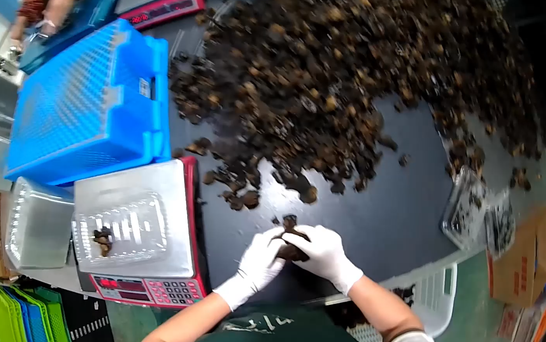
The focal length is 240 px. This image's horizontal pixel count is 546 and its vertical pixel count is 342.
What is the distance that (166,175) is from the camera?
410mm

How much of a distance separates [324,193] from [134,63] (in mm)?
547

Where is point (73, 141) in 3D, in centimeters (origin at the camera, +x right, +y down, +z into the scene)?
(-41.7, -6.1, 37.4)

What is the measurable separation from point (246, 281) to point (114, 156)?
40.1 cm

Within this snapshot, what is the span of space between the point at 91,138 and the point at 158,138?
0.551 feet

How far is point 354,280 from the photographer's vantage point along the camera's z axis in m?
0.397

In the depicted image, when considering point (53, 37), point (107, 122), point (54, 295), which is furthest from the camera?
point (54, 295)

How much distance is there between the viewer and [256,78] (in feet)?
1.563

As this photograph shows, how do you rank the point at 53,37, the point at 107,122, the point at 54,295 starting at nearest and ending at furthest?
the point at 107,122 → the point at 53,37 → the point at 54,295

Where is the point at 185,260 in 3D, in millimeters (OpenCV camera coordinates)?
(-147, 159, 378)

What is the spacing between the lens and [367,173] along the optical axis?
483 millimetres

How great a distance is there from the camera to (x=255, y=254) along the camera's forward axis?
1.394 ft

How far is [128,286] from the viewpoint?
1.320ft

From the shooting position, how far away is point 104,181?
0.408m

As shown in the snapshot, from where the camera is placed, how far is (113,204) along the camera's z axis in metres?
0.404

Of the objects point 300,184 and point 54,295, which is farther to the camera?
point 54,295

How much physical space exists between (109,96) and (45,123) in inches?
9.14

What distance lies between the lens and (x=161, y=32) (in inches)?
23.80

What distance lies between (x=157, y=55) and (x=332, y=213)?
0.598m

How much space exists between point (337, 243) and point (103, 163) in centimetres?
54.8

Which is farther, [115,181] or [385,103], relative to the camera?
[385,103]

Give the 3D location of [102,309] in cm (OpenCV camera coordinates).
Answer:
(-102.5, 91.2, 104.5)

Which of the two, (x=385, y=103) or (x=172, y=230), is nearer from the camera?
(x=172, y=230)
